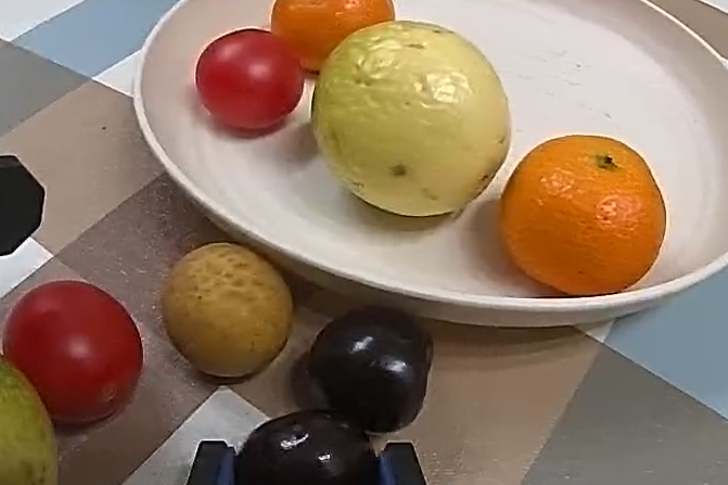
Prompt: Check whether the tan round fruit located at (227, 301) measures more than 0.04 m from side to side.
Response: no

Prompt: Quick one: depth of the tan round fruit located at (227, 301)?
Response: Looks like 13.4 cm.

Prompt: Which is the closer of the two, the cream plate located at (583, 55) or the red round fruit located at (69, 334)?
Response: The red round fruit sits closer.

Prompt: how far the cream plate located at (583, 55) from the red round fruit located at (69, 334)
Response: Approximately 21.5 cm.

